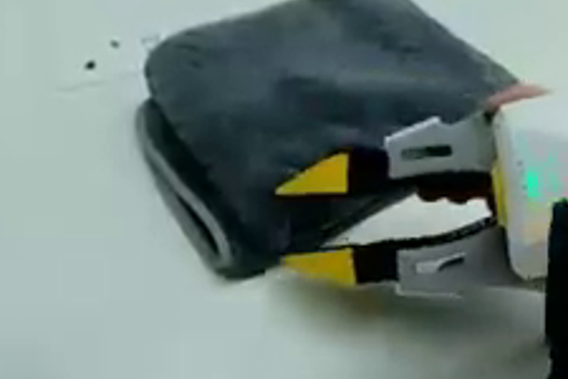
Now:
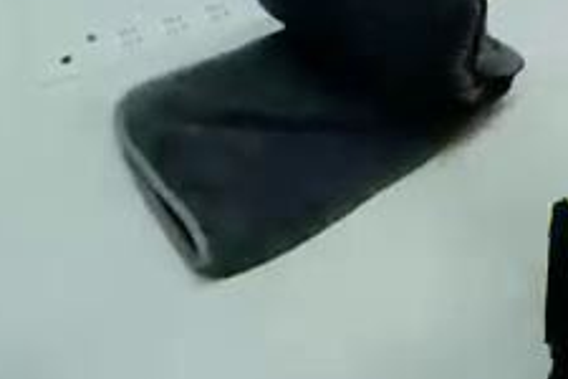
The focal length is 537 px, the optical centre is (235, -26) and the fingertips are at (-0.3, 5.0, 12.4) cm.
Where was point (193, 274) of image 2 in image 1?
[212, 275]
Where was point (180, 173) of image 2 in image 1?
[202, 176]
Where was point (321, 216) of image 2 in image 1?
[340, 220]
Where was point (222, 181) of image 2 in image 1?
[244, 185]
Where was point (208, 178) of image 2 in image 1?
[230, 182]
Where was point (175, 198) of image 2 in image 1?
[197, 200]
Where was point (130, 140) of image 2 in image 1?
[151, 143]
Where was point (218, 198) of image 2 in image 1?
[239, 201]
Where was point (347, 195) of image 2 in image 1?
[364, 200]
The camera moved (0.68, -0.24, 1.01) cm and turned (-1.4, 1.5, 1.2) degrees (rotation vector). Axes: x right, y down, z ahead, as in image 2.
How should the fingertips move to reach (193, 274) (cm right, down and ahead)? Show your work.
Same point in image 1: (212, 275)
Lens distortion: large, but it has little effect on this depth
Corrected for the turn = (212, 275) rotated by (1.4, -1.5, -1.2) degrees = (204, 259)
Disparity in y = 259 - 274 = -15 px
Pixels from centre = 259 - (-26) = 285 px
Depth = (focal length · move down - pixels from centre · move ahead) / disparity = (537 · (-0.24) - 285 · 1.01) / (-15) = (-128.88 - 287.85) / (-15) = -416.73 / (-15) = 27.8 cm
Right of the camera ≈ -2.5 cm
Down from the camera ≈ 17.5 cm
From the fingertips = (right, down, depth) - fingertips = (-2.5, 17.5, 27.8) - (-0.3, 5.0, 12.4) = (-2.2, 12.5, 15.4) cm
Would the fingertips close on that exact spot? no
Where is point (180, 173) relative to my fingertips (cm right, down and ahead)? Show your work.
Same point in image 1: (202, 176)
Lens distortion: too large to triangulate
Depth ≈ 32.2 cm
Right of the camera ≈ -3.5 cm
Down from the camera ≈ 12.6 cm
From the fingertips = (right, down, depth) - fingertips = (-3.5, 12.6, 32.2) - (-0.3, 5.0, 12.4) = (-3.2, 7.6, 19.8) cm
Would the fingertips close on that exact spot? no
